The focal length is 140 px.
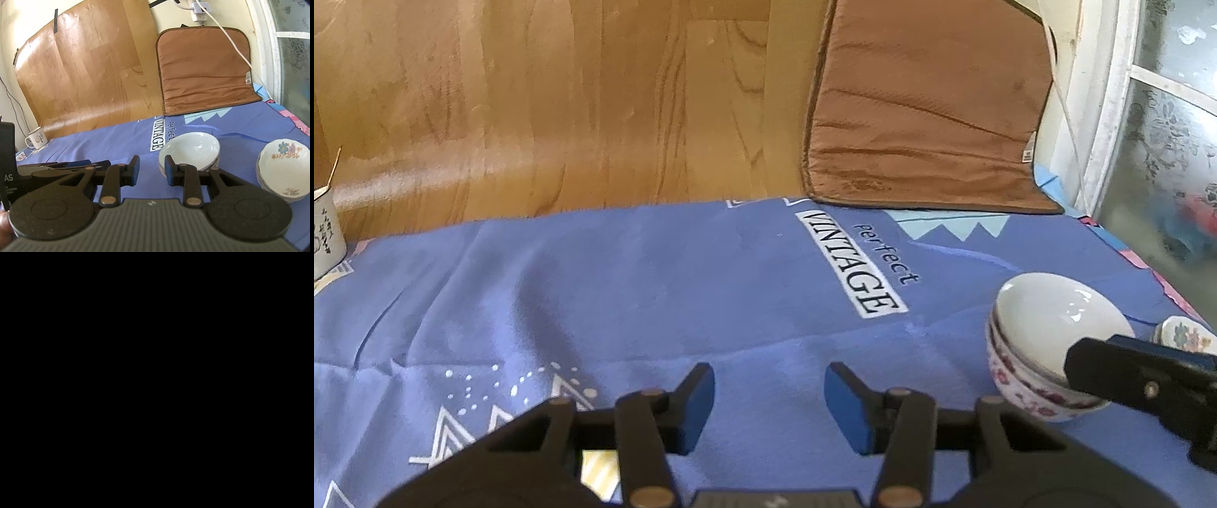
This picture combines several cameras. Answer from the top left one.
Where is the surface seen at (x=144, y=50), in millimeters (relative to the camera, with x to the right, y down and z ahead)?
(-23, -263, 469)

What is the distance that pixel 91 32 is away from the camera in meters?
0.438

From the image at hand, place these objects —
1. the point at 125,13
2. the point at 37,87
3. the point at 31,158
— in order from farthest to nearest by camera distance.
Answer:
the point at 37,87
the point at 31,158
the point at 125,13

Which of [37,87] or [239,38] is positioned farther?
[37,87]

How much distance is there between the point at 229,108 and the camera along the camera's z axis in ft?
1.307

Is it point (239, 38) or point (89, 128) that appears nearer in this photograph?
point (239, 38)

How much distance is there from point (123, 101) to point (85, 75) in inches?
7.82

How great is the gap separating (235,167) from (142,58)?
17.77 inches

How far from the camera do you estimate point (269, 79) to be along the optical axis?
0.427 meters

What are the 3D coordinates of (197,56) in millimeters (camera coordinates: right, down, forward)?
(164, -236, 447)

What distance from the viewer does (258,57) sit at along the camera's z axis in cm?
43.1

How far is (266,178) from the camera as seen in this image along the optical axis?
13.5 cm

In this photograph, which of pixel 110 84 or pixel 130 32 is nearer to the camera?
pixel 130 32

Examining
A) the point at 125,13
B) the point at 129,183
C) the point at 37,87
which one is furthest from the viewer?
the point at 37,87

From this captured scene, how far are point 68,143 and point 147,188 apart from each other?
41.3cm

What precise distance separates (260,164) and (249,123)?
17.3 cm

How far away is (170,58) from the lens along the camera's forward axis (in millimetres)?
464

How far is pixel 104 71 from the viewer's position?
0.513 m

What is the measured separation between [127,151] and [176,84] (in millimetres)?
303

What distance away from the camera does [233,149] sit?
241mm

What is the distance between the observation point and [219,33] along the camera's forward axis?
39.7 cm

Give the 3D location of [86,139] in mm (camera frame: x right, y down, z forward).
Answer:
(-230, 54, 477)

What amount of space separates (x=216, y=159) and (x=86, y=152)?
350mm
